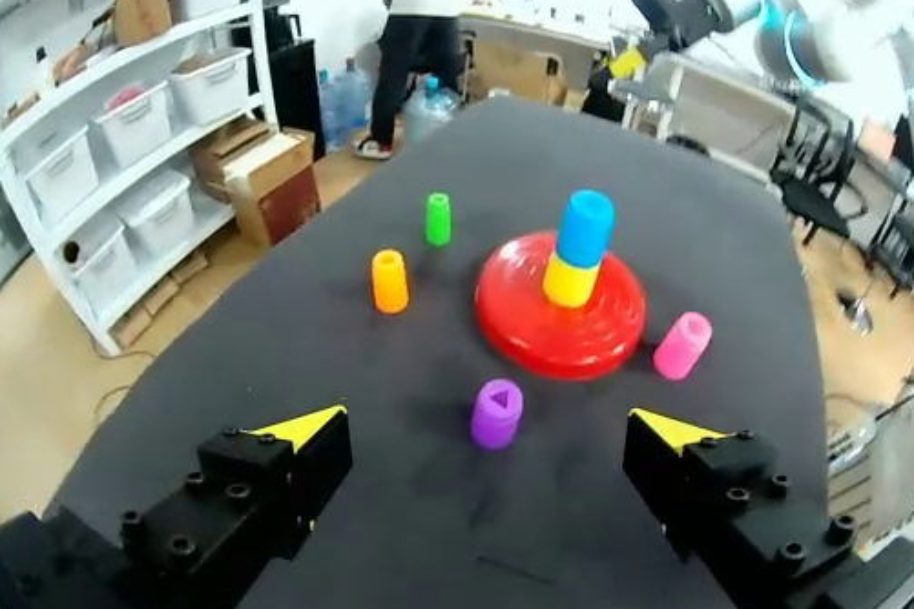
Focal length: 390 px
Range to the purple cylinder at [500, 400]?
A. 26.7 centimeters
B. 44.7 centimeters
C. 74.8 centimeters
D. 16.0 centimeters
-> A
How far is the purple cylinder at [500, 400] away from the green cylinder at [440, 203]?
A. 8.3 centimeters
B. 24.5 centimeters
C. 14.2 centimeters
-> B
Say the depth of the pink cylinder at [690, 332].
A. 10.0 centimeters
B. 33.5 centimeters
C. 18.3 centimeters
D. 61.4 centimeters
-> B
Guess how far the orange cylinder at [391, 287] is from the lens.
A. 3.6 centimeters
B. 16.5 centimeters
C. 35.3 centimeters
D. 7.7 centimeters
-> C
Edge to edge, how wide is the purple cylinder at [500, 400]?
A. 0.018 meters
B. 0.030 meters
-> B
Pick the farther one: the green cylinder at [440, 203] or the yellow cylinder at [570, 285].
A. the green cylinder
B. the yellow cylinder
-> A
